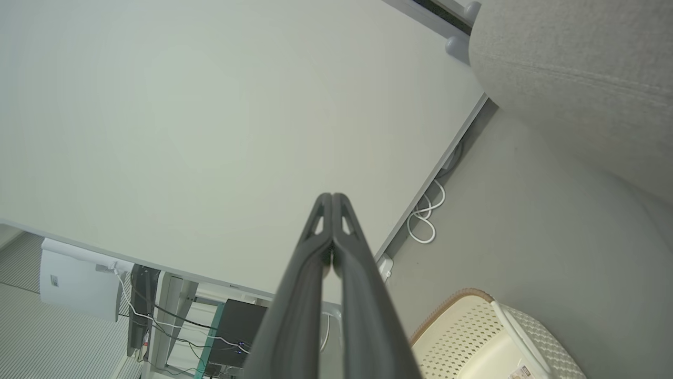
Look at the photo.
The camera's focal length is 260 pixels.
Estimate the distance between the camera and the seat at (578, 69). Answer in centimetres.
18.9
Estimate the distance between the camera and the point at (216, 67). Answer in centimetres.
58.7
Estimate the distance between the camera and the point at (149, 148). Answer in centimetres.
66.1
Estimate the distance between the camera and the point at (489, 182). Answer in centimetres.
65.5
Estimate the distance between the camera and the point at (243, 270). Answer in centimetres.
89.7
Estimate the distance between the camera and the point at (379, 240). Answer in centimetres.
88.1
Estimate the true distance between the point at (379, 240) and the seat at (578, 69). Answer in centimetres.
74.4
